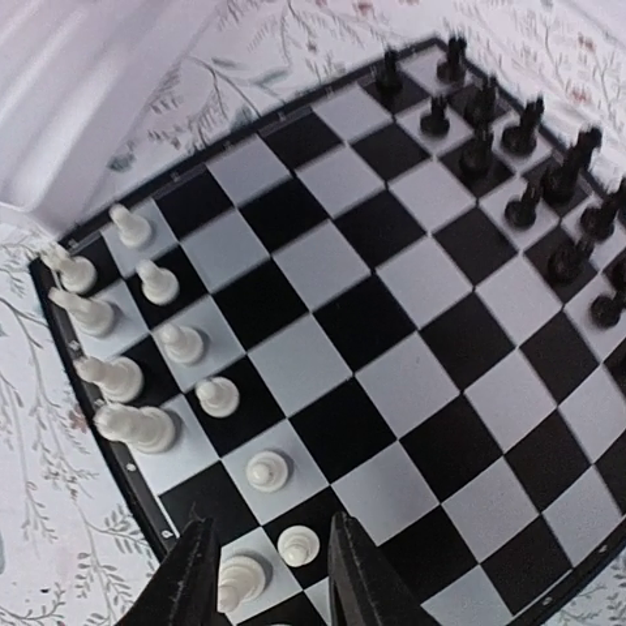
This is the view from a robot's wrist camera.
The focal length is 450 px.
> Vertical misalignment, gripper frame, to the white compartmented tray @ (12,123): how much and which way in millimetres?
Up by 96 millimetres.
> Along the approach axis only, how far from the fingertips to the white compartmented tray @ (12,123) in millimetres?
250 millimetres.
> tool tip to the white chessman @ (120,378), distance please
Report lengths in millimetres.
104 millimetres.
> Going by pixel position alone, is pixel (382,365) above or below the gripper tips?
Above.
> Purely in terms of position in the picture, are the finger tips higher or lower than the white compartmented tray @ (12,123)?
Lower.
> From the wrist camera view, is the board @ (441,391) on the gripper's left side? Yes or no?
No.
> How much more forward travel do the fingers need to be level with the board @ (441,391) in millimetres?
73 millimetres.
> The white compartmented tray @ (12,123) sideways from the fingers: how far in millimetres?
Left by 191 millimetres.
